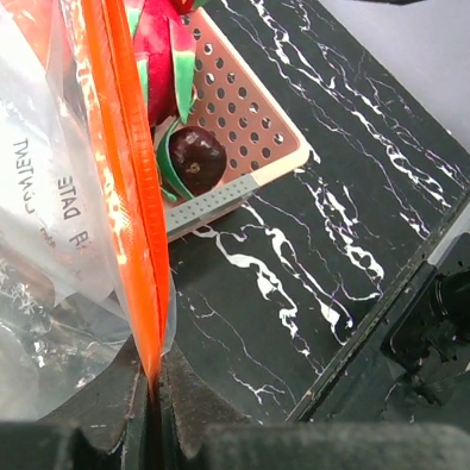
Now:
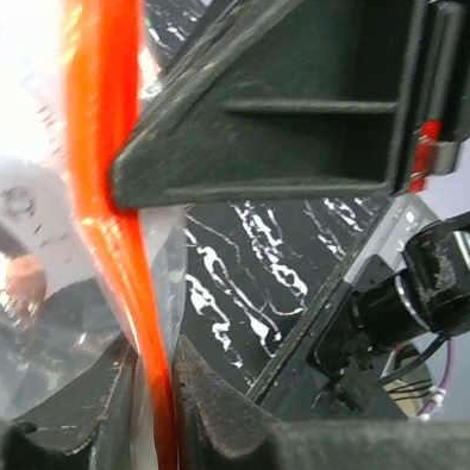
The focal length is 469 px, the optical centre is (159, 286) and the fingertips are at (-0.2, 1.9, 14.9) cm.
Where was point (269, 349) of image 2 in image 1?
[340, 336]
